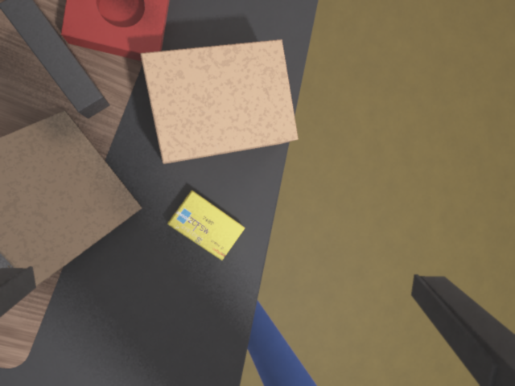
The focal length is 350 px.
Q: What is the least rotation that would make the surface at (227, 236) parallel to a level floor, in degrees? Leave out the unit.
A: 0
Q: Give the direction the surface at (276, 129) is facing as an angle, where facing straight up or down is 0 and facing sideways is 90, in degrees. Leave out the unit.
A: 0
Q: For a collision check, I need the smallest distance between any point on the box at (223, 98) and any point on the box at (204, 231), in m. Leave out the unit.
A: 0.023
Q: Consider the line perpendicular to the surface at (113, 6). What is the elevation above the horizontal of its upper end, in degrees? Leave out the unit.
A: 90
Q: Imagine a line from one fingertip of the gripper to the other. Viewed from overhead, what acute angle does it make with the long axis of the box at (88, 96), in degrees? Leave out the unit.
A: 55
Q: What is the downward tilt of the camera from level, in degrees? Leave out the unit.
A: 75
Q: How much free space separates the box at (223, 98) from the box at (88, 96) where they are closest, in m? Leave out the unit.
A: 0.028
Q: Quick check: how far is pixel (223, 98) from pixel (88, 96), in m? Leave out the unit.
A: 0.084
